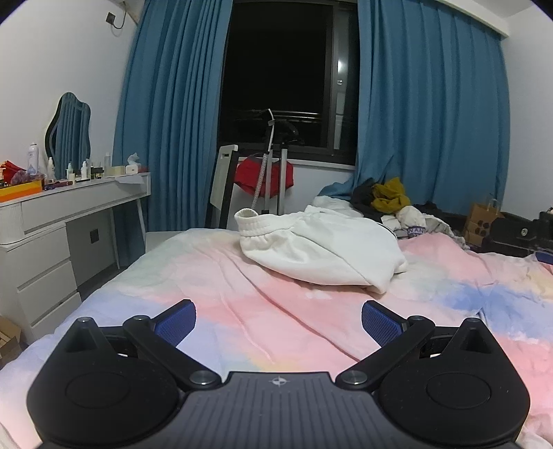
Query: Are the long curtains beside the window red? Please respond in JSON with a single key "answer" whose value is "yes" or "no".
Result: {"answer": "no"}
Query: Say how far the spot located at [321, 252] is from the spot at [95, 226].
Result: roughly 1.83 m
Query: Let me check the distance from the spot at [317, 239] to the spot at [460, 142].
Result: Roughly 1.85 m.
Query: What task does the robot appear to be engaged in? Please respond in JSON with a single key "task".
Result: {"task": "handling a white garment laid out on a bed, possibly to fold or pick it up"}
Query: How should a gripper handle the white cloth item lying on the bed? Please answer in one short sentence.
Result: Pinch a single edge of the fabric gently and lift it slowly.
